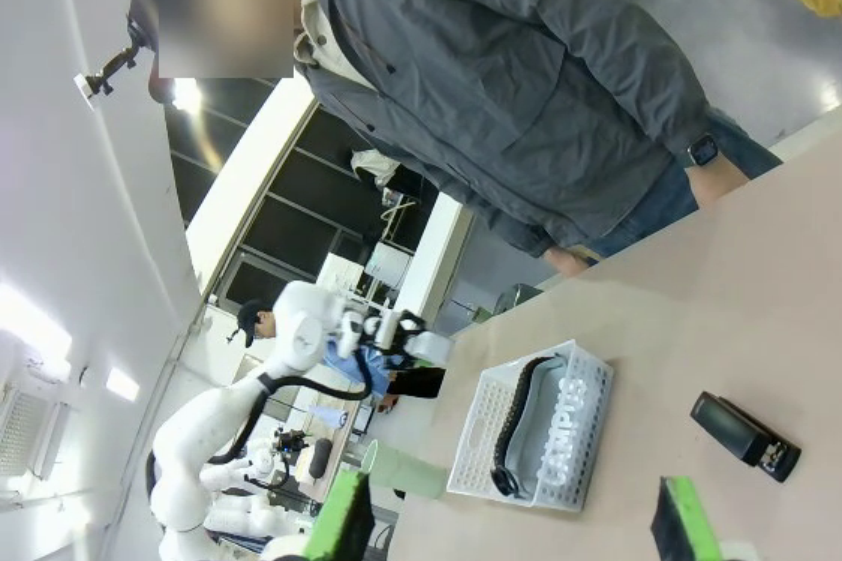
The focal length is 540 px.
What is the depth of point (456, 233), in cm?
216.0
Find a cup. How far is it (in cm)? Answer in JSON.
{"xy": [394, 468], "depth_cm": 99.5}
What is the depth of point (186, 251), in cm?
404.4
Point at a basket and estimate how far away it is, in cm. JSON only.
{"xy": [564, 473], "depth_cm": 62.8}
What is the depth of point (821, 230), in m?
0.448
